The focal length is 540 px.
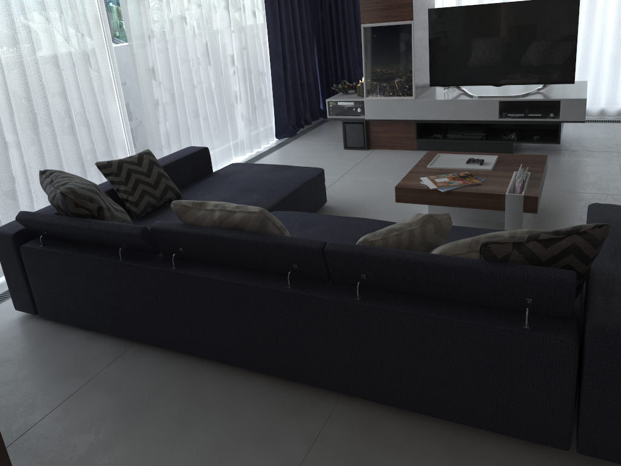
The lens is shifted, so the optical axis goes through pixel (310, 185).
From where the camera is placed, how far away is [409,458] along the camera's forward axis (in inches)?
69.1

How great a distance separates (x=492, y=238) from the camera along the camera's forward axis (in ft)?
6.16

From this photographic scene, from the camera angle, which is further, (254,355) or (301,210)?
(301,210)

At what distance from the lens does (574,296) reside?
1.59m

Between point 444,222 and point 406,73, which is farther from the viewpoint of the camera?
point 406,73

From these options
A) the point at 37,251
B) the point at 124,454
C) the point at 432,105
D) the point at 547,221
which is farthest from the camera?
the point at 432,105

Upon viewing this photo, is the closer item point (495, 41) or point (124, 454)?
point (124, 454)

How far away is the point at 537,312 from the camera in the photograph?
168cm

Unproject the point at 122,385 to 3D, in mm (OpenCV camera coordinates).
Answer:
(-785, 838, 2241)

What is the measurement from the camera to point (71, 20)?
143 inches

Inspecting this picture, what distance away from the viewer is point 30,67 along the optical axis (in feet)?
11.1

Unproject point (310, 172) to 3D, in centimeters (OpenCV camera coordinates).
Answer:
(0, -9, 383)

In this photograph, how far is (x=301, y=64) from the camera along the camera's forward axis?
21.0ft

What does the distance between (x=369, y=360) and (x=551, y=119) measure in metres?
3.36

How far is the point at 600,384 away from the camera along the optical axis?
5.12 ft

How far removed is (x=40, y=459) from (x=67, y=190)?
1101mm

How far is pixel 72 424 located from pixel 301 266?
1068 millimetres

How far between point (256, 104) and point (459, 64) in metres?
2.12

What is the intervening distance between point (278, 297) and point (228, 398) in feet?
1.57

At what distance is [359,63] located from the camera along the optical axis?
662 cm

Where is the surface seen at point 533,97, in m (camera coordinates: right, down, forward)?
(1.90, -0.75, 4.56)

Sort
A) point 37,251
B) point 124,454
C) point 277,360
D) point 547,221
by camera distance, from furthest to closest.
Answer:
point 547,221
point 37,251
point 277,360
point 124,454

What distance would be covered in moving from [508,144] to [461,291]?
334 centimetres
